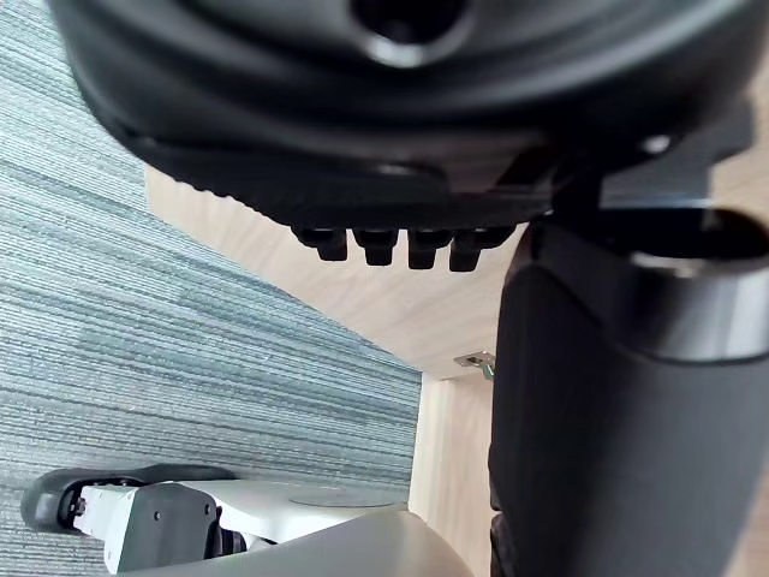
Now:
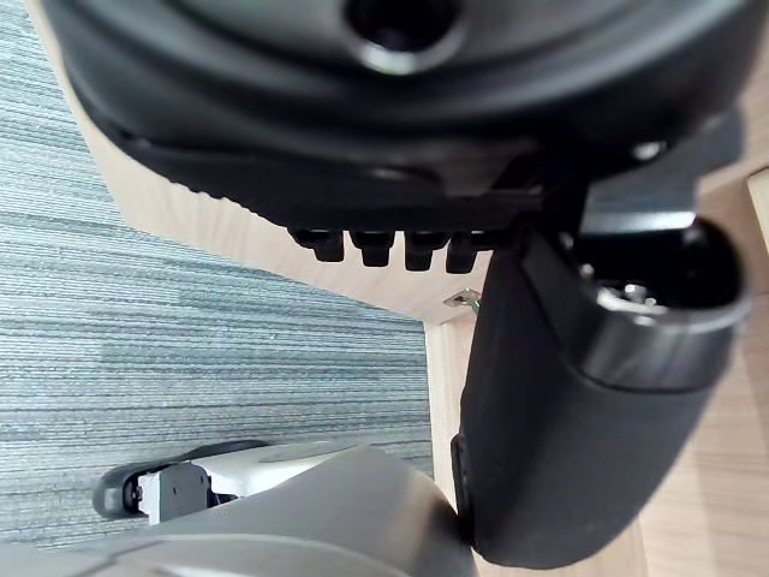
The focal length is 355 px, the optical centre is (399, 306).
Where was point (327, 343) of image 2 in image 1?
[321, 375]
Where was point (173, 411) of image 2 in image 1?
[140, 418]
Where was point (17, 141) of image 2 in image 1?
[55, 100]
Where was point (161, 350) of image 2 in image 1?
[145, 347]
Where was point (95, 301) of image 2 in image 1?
[88, 280]
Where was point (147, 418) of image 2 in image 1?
[108, 420]
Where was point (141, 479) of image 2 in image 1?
[86, 489]
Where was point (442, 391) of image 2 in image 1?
[431, 454]
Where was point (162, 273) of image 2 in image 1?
[169, 267]
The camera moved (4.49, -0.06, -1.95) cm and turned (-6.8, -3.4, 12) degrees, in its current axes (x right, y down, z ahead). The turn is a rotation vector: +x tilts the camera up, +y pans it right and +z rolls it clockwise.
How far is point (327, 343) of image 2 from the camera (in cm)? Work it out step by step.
In image 1: (321, 375)
Lens distortion: small
Corrected for the turn = (321, 375) rotated by (6.8, 3.4, -12) degrees = (355, 344)
Parallax in x = 355 − 327 = 28 px
Pixels from centre = 355 − 399 = -44 px
Depth = (focal length × move right − pixels from centre × move ahead) / parallax = (355 × 4.49 − (-44) × (-1.95)) / 28 = (1593.95 − 85.8) / 28 = 1508.15 / 28 = 53.9 cm
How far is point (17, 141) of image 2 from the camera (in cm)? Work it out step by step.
In image 1: (55, 100)
Lens distortion: too large to triangulate
Estimated depth ≈ 43.9 cm
